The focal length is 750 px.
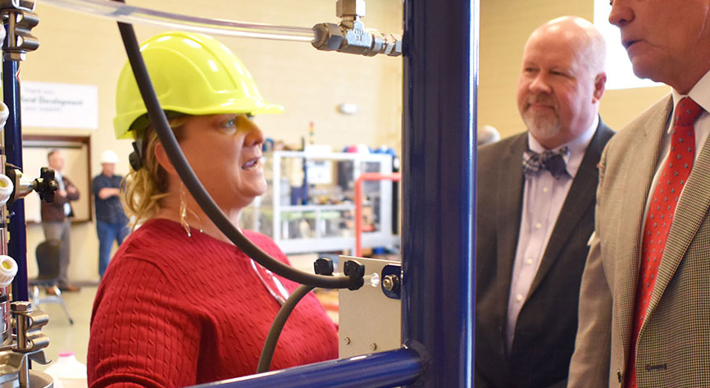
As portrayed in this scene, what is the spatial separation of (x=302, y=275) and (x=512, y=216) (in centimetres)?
135

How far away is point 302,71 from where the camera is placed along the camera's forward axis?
9860mm

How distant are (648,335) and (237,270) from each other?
652 millimetres

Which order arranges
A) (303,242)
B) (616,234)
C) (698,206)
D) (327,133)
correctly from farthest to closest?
(327,133) → (303,242) → (616,234) → (698,206)

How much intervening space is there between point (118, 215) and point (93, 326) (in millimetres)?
7300

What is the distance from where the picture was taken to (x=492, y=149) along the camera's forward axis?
212cm

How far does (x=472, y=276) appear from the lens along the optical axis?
63 centimetres

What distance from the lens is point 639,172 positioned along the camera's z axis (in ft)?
4.42

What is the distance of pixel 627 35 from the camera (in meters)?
1.31

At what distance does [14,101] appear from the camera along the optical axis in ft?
2.10

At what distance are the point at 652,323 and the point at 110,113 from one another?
818 centimetres

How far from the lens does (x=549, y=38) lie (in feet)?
6.79

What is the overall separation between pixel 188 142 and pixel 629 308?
795mm

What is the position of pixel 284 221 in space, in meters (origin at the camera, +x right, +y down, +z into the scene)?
(-0.80, 0.32, 8.48)

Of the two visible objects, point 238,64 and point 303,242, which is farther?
point 303,242

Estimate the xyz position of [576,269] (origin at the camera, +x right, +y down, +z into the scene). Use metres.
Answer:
(0.53, 0.18, 1.78)

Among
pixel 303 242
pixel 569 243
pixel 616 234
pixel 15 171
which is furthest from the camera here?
pixel 303 242

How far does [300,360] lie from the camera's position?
1132 mm

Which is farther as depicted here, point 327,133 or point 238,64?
point 327,133

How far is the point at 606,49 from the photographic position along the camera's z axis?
84.4 inches

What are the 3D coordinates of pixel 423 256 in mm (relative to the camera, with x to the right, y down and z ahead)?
(57, 52, 623)

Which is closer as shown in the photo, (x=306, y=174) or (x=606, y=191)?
(x=606, y=191)

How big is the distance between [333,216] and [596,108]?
691 cm
